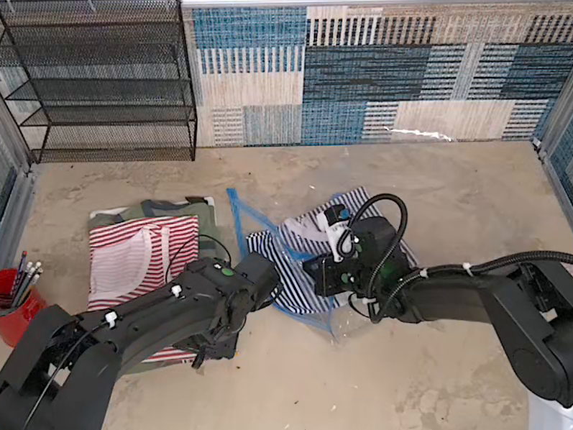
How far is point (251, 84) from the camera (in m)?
1.138
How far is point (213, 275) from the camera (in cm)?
67.0
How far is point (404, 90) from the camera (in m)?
1.162
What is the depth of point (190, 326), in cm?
60.0
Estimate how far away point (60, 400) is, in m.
0.468
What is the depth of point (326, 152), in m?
1.237
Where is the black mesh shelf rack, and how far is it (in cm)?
(90, 75), 111.2 cm
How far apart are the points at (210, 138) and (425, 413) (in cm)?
71.6
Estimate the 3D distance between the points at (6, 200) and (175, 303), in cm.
79.0
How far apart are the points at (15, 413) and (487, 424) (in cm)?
70.8
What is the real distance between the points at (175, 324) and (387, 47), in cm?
75.4
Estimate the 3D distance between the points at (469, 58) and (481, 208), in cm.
30.7
